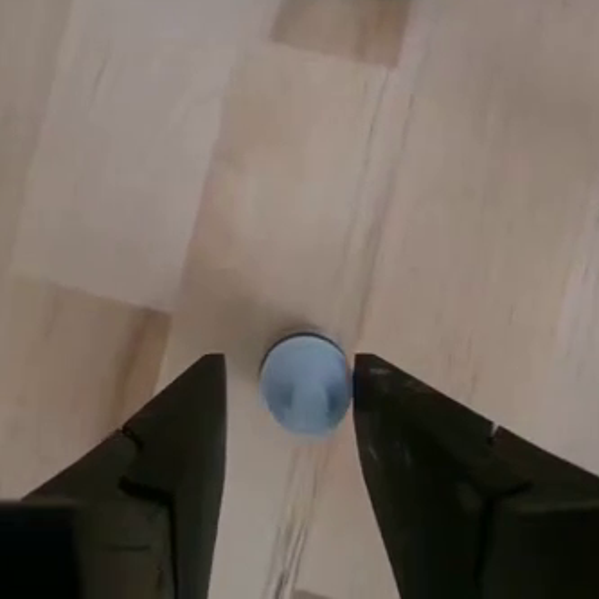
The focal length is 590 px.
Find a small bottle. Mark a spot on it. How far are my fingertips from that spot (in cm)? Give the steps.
Where the fingertips would meet: at (295, 376), depth ≈ 10.9 cm
Small bottle: at (304, 375), depth ≈ 9.8 cm
Ahead = object depth − fingertip depth = 9.8 − 10.9 = -1.1 cm
Right of the fingertips ≈ 0.0 cm
Down from the fingertips ≈ -0.2 cm
Total distance = √(ahead² + right² + down²) = √((-1.1)² + 0.0² + (-0.2)²) = 1.1 cm
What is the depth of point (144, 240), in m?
0.144
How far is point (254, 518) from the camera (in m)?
0.140
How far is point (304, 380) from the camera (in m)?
0.097
